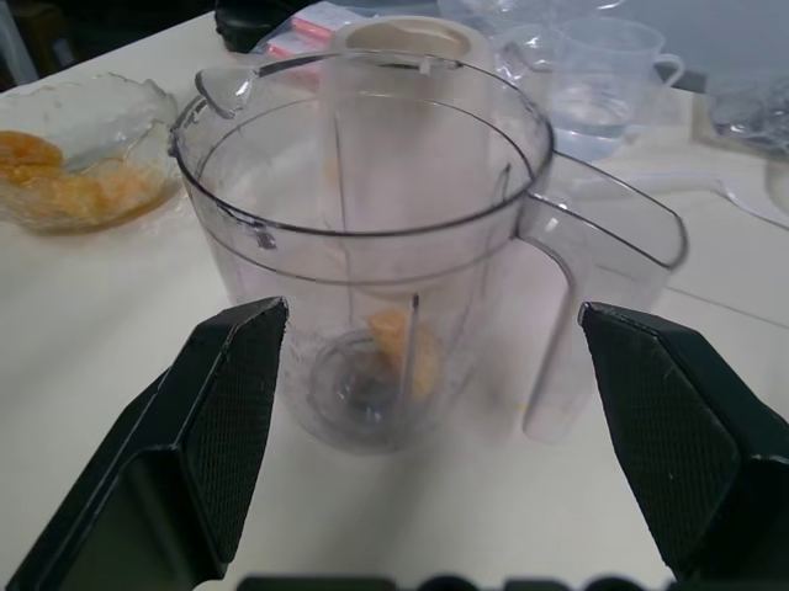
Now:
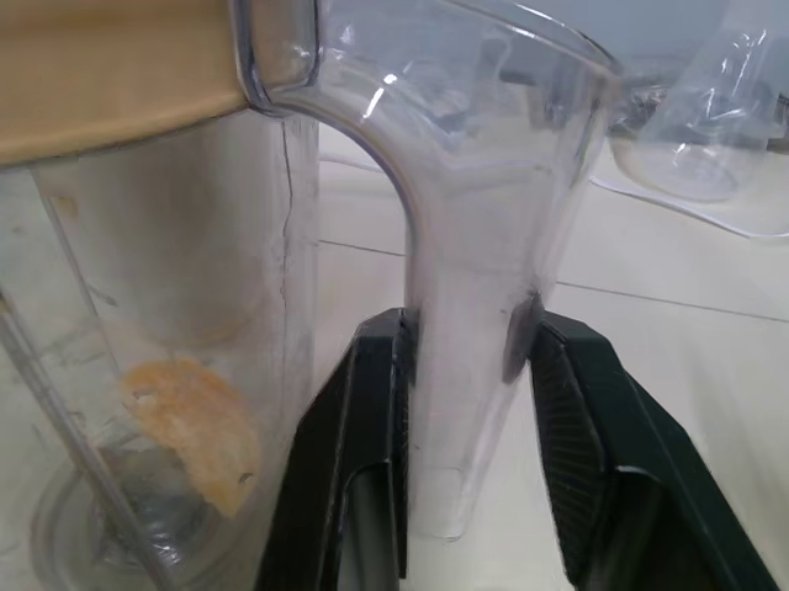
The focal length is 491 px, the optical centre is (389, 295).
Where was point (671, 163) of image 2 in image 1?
out of view
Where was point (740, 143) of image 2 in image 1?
out of view
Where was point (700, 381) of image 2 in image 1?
out of view
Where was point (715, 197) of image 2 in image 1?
out of view
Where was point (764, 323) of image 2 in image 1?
out of view
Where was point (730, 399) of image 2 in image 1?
out of view
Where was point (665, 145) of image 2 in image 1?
out of view
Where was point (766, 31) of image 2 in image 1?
out of view
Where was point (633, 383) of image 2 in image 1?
on the gripper
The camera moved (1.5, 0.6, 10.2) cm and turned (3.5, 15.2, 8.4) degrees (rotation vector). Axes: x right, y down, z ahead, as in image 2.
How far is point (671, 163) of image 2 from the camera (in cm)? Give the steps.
In image 1: out of view, so can't triangulate
Depth by eye ~ 41.3 cm
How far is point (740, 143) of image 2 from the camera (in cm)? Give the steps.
In image 1: out of view, so can't triangulate
Depth by eye ~ 43.9 cm
